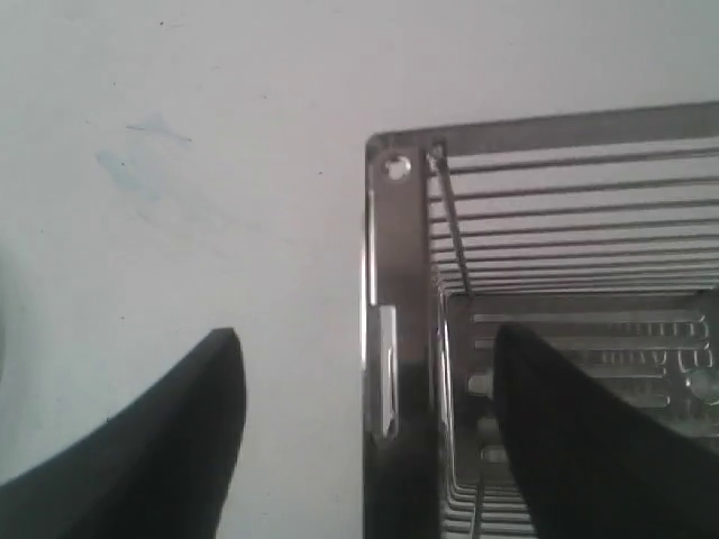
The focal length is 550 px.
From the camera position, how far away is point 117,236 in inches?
14.92

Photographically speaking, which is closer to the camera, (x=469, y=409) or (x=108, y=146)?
(x=469, y=409)

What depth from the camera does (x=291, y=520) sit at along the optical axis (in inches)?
11.78

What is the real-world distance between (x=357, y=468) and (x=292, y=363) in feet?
0.229

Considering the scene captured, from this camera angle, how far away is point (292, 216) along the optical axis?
36.5 centimetres

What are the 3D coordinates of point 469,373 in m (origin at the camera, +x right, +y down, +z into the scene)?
(0.059, 0.068, 0.293)

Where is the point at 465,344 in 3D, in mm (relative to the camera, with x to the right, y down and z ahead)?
(58, 53, 299)

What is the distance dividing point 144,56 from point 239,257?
7.66 inches

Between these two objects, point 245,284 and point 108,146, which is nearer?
point 245,284

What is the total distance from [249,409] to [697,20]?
38.3cm

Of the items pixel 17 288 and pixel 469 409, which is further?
pixel 17 288

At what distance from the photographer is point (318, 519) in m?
0.297

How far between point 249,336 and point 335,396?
2.57 inches

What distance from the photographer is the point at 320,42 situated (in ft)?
1.363

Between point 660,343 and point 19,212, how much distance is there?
1.366ft

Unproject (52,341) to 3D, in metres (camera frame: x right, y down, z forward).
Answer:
(-0.195, 0.062, 0.357)

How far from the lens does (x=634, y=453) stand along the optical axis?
0.230 feet

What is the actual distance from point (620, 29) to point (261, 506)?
0.378 m

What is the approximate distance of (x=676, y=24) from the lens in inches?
14.77

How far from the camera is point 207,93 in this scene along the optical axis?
0.413 m

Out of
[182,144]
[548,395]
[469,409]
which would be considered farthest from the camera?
[182,144]

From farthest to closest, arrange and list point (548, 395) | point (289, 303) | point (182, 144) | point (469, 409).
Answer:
1. point (182, 144)
2. point (289, 303)
3. point (469, 409)
4. point (548, 395)

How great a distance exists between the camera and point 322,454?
309mm
